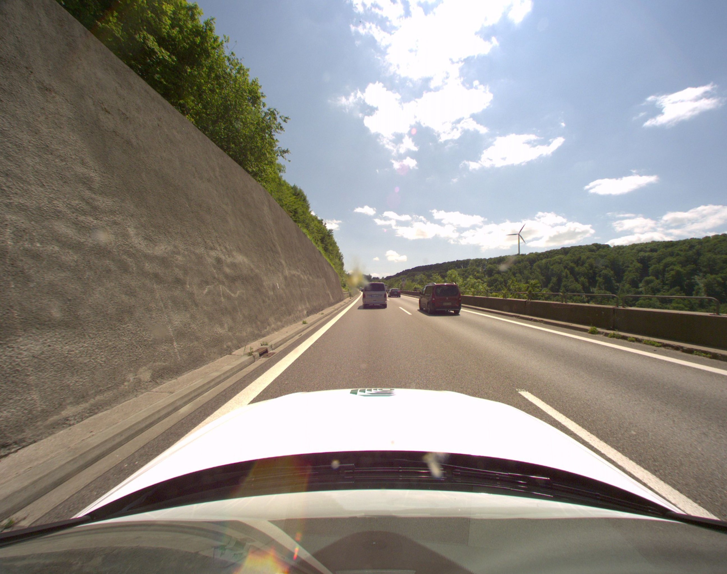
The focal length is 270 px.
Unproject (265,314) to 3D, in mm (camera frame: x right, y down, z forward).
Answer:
(-3164, 879, 8332)

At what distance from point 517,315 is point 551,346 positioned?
6.99 metres

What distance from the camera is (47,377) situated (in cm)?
272

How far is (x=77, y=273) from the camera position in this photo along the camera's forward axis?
3.31 metres

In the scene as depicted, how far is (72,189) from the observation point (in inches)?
142

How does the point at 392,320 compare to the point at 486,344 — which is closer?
the point at 486,344

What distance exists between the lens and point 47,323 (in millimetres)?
2880

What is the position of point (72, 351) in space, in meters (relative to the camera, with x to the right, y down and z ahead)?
(-3.26, 0.72, 3.00)

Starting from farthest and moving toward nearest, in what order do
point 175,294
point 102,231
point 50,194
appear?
point 175,294
point 102,231
point 50,194

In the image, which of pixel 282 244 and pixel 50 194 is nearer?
pixel 50 194

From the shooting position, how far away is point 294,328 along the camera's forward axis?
954 centimetres

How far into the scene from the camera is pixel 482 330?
9.59 meters

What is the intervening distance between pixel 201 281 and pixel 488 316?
13.1 metres

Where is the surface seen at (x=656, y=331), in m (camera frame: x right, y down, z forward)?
(7.83, 1.23, 7.39)

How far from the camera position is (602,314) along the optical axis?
9.12 m

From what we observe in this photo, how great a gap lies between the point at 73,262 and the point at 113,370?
4.55ft

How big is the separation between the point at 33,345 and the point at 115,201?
2.45 meters

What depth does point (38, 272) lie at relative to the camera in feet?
9.54

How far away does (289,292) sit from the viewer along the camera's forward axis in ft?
37.7

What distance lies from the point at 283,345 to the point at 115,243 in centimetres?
420

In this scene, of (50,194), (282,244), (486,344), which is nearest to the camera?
(50,194)

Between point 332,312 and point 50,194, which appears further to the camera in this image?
point 332,312

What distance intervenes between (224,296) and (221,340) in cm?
116
